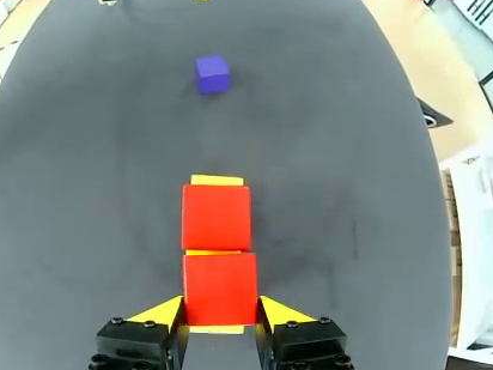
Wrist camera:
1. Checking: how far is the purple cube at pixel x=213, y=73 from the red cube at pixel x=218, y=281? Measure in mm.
212
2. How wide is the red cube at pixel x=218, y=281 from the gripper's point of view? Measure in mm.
31
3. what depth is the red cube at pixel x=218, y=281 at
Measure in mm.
105
